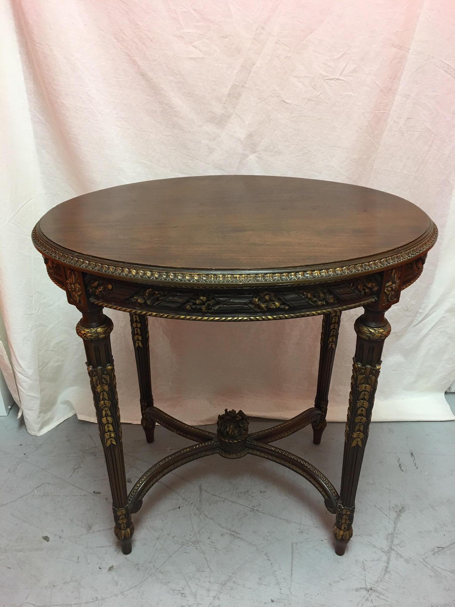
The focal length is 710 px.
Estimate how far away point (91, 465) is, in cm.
217.6
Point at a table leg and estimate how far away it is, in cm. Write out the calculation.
Position in the image: (358, 415)
Edges: (338, 553), (375, 308)
Apparent span = √((375 - 338)² + (553 - 308)²) = 248 px
Physical span ≈ 57.1 cm
Depth = focal length × physical span / apparent span = 710 × 57.1 / 248 = 163.5 cm
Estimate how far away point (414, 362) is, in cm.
245.6
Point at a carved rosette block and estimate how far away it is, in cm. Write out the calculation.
Position in the image: (232, 433)
Edges: (232, 456), (233, 409)
Apparent span = √((233 - 232)² + (456 - 409)²) = 47 px
Physical span ≈ 13.0 cm
Depth = focal length × physical span / apparent span = 710 × 13.0 / 47 = 196.4 cm
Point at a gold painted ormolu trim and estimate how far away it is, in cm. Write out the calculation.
Position in the image: (235, 274)
Edges: (47, 256), (435, 241)
Apparent span = √((435 - 47)² + (256 - 241)²) = 388 px
Physical span ≈ 74.7 cm
Depth = focal length × physical span / apparent span = 710 × 74.7 / 388 = 136.7 cm
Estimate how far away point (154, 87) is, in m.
2.085
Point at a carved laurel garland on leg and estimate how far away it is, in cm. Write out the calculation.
Position in the image: (106, 402)
Edges: (100, 366), (113, 444)
Apparent span = √((113 - 100)² + (444 - 366)²) = 79 px
Physical span ≈ 18.1 cm
Depth = focal length × physical span / apparent span = 710 × 18.1 / 79 = 162.7 cm
